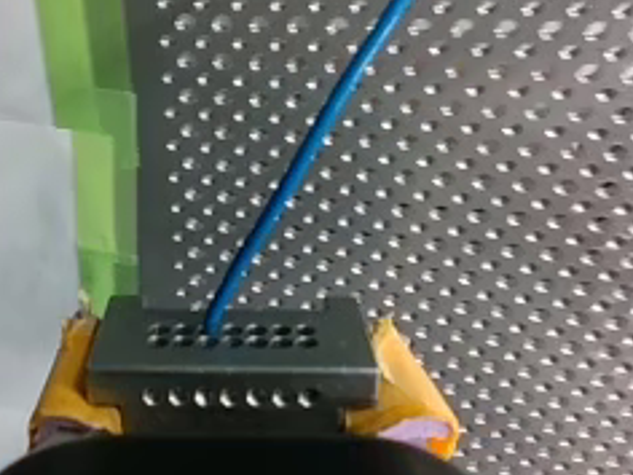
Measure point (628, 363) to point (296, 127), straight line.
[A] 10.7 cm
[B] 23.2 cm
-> B
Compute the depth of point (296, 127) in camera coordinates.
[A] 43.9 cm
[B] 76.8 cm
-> A
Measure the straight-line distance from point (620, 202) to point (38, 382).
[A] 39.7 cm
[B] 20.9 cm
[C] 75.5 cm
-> A
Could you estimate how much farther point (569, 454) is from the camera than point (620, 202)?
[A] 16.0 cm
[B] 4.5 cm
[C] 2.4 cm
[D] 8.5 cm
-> D
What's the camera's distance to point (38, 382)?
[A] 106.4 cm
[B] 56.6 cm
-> B
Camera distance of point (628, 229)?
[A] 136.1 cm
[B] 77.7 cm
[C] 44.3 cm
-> C
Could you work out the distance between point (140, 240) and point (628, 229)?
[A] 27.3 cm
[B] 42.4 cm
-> A
